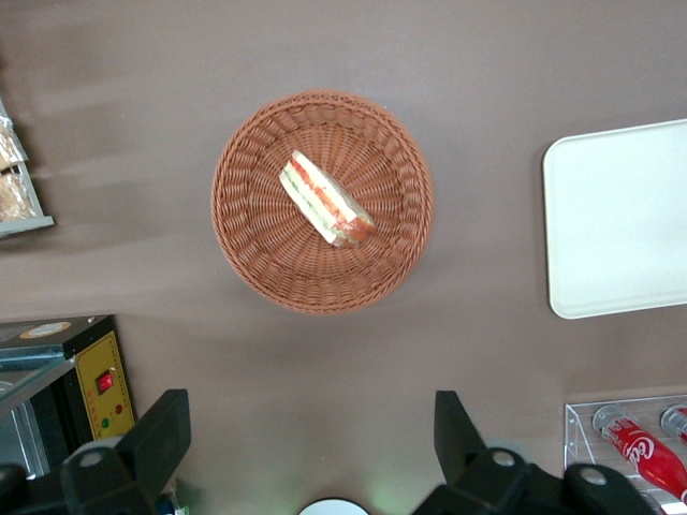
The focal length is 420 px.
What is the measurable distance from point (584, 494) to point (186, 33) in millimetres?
645

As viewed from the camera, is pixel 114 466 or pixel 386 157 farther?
pixel 386 157

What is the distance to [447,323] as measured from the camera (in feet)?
2.092

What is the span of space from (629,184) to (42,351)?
82.0 cm

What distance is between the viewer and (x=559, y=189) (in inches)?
23.16

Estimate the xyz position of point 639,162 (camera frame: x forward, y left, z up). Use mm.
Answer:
(578, -409, 141)

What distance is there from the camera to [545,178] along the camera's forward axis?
58.3cm

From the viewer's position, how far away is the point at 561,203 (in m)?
0.593

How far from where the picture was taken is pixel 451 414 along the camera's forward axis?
126 mm

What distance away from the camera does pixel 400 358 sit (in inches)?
25.65

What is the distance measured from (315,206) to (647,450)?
0.541m

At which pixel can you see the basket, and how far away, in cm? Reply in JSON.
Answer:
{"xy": [246, 258], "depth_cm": 58.2}

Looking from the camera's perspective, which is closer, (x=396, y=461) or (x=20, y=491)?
(x=20, y=491)

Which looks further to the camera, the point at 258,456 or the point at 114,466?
the point at 258,456

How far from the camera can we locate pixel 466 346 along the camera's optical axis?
645 mm

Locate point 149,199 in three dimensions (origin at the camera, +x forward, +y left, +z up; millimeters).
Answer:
(605, 287, 94)

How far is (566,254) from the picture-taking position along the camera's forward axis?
0.610 meters

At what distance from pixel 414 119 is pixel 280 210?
22.6 cm
